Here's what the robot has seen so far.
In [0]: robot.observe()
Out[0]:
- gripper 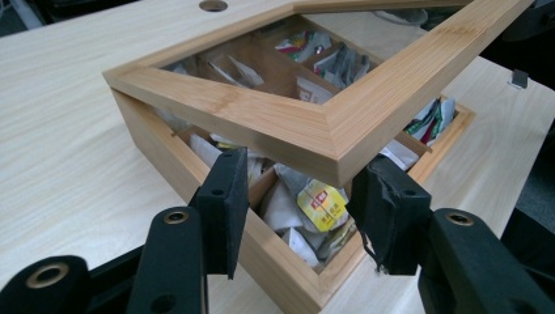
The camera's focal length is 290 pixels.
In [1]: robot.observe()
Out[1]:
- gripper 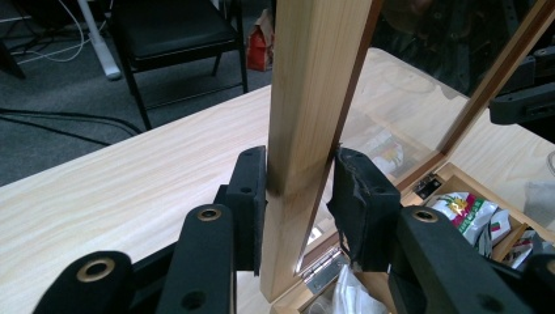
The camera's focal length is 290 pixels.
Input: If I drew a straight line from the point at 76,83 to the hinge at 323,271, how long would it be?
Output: ~1654 millimeters.
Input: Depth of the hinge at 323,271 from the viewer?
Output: ~205 millimeters.
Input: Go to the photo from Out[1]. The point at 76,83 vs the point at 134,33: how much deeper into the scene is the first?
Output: ~448 millimeters.
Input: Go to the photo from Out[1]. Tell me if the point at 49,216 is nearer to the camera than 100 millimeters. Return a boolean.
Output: False
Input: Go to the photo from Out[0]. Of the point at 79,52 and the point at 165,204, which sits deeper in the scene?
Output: The point at 79,52.
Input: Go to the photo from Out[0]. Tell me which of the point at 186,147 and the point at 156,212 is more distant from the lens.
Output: The point at 156,212.
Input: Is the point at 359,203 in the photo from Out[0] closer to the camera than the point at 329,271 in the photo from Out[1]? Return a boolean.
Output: True
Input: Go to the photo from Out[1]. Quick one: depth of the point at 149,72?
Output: ~1520 millimeters.
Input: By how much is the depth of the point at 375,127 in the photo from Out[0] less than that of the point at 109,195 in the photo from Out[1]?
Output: 227 millimeters.
